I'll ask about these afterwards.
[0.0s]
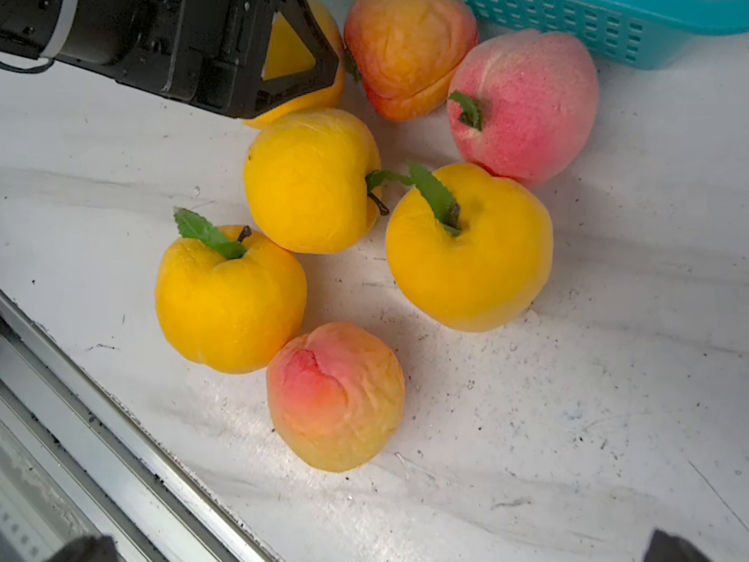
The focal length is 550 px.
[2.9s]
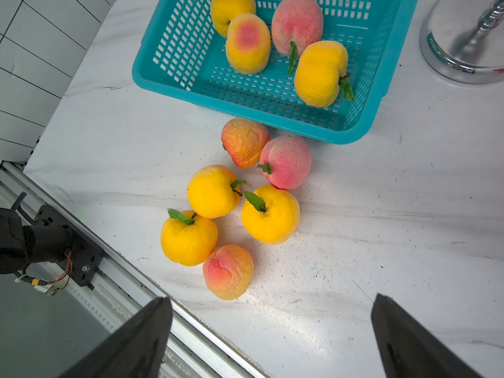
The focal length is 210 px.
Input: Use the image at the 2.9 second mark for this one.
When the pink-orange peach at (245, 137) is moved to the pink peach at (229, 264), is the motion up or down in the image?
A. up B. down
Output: B
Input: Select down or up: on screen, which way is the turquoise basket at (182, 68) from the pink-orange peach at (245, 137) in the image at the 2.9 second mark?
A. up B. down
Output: A
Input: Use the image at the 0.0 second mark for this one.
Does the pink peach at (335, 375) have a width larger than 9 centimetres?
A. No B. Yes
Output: A
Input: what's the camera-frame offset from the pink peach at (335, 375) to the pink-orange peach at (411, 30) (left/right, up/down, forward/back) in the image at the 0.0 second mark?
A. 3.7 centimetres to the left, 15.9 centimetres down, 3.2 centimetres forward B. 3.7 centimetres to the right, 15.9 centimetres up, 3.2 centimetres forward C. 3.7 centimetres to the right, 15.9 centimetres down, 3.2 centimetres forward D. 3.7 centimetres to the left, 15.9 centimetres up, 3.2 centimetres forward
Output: B
